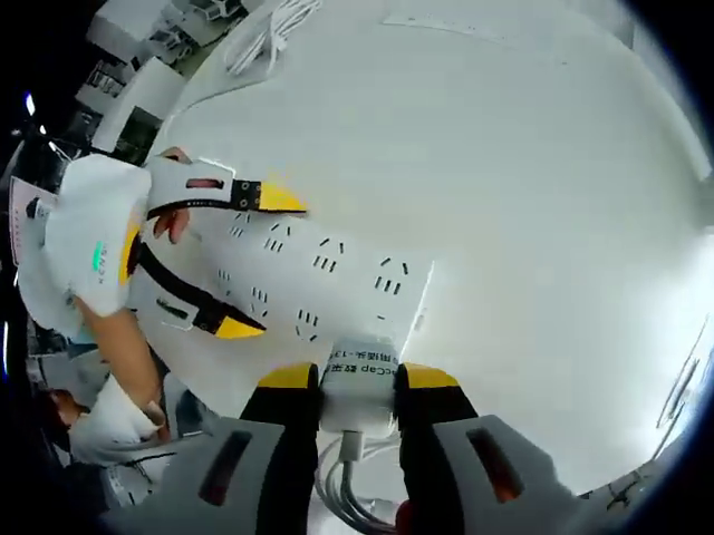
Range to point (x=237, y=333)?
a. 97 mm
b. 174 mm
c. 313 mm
b.
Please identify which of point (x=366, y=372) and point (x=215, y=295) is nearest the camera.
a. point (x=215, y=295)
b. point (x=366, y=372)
b.
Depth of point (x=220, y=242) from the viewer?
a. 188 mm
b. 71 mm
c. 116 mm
a.
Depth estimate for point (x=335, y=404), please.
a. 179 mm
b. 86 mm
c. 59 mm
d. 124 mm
b.
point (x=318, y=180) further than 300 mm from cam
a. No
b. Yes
a.
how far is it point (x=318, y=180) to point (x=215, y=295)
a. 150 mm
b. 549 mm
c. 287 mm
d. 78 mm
a.
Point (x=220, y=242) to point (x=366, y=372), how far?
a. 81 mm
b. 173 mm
b.
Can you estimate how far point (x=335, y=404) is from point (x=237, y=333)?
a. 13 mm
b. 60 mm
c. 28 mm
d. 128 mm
d.
